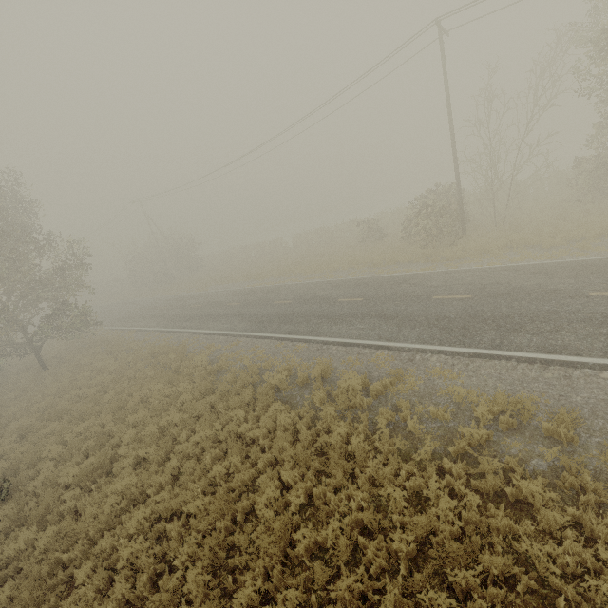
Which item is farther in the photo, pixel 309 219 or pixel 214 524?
pixel 309 219

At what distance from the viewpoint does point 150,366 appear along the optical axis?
16.3 meters

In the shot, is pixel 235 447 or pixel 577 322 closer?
pixel 235 447

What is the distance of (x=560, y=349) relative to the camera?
8.30 meters

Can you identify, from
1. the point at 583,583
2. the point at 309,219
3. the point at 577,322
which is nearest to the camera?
the point at 583,583

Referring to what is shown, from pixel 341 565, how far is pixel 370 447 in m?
2.51

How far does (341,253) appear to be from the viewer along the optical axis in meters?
27.9

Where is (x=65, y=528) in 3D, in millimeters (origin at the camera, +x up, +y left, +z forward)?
(-5852, 6223, 7918)

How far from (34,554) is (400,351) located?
461 inches

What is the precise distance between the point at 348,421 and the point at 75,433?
1161 centimetres

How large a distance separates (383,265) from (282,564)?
17.5m

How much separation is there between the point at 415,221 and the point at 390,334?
12897mm

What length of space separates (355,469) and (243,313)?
45.8 feet

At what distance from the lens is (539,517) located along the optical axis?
5133mm

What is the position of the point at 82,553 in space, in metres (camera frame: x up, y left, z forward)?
(-6.03, 5.36, 7.35)

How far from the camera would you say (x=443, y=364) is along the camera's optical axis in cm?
949

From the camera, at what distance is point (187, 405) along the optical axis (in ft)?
38.6

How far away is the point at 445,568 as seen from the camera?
5.09m

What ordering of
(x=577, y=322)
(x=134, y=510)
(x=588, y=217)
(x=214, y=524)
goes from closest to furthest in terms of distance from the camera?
(x=214, y=524) < (x=134, y=510) < (x=577, y=322) < (x=588, y=217)
